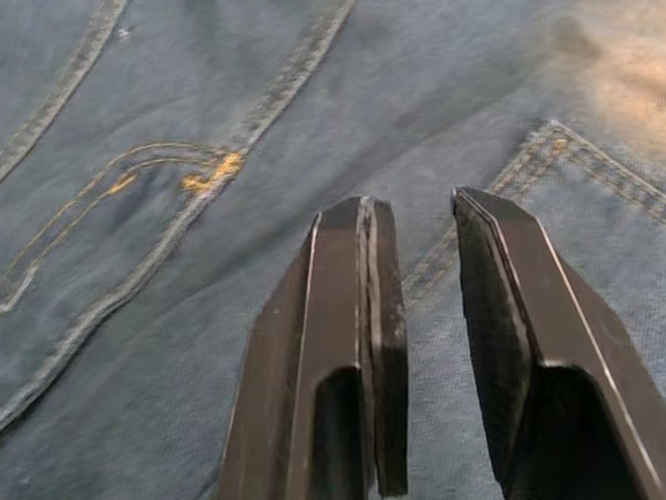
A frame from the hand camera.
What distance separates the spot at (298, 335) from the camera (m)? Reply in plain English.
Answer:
The distance from the camera to the spot at (298, 335) is 0.065 metres.
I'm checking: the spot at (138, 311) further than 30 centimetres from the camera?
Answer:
No.
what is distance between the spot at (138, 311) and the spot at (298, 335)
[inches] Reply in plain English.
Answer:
Straight-line distance, the spot at (138, 311) to the spot at (298, 335): 4.8 inches.
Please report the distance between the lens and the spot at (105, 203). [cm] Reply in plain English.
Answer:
Along the camera's viewing axis, the spot at (105, 203) is 18.9 centimetres out.
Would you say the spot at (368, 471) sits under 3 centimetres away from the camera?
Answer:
No.
